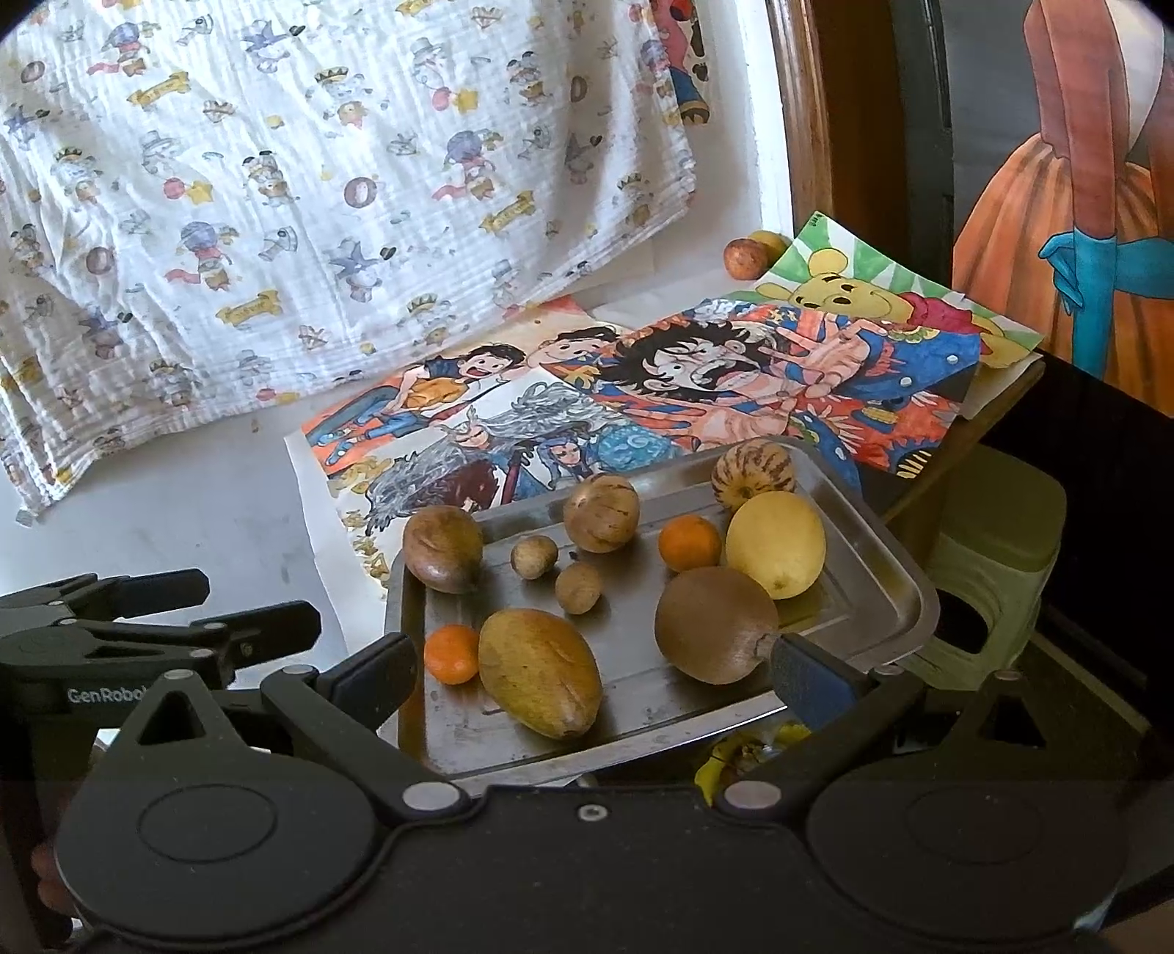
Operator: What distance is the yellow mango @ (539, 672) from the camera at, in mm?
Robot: Around 240 millimetres.
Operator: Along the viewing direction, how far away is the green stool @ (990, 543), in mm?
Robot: Roughly 606 millimetres.
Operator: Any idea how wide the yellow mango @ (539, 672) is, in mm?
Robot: Maybe 72 millimetres.
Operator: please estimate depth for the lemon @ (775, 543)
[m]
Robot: 0.268 metres from the camera.
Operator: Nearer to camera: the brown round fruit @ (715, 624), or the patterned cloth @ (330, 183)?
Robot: The brown round fruit is the nearer one.
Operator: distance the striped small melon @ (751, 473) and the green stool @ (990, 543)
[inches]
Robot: Around 21.2 inches.
